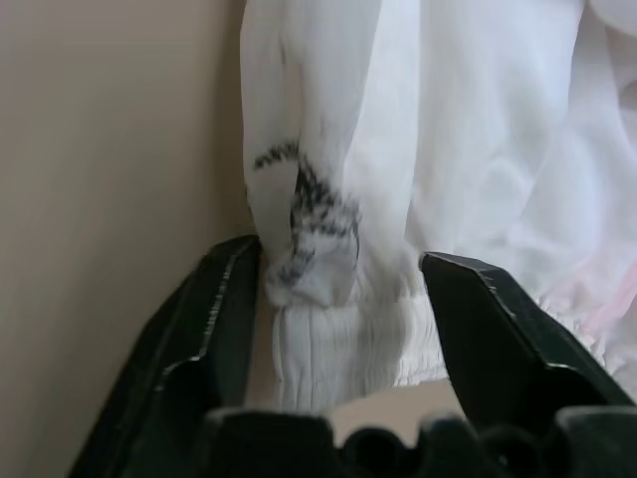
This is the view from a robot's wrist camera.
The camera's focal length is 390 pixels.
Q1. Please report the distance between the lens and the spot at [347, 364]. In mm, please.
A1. about 98 mm

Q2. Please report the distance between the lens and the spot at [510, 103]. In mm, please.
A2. about 107 mm

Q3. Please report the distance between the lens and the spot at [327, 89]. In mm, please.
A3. about 72 mm

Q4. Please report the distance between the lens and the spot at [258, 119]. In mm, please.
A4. about 81 mm

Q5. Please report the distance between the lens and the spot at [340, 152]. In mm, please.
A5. about 75 mm

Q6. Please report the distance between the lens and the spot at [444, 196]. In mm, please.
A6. about 108 mm

